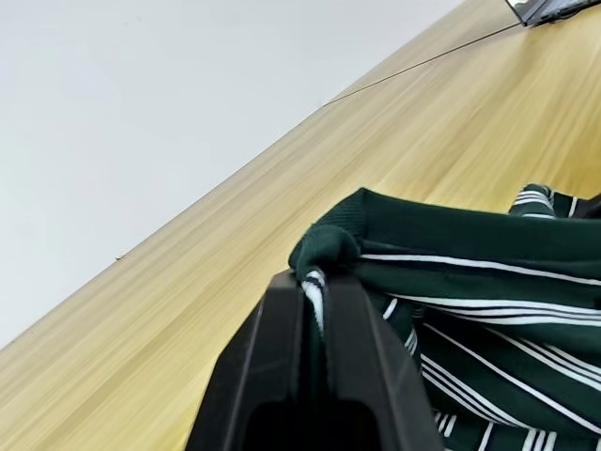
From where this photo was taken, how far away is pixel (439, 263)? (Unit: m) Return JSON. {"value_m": 0.105}
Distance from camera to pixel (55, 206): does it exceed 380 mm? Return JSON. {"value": true}
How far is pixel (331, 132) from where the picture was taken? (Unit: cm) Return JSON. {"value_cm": 65.0}
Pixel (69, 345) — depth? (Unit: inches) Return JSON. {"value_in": 16.3}
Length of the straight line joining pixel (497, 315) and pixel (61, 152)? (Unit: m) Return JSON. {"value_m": 0.827}
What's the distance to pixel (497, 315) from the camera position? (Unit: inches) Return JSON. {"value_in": 4.3}
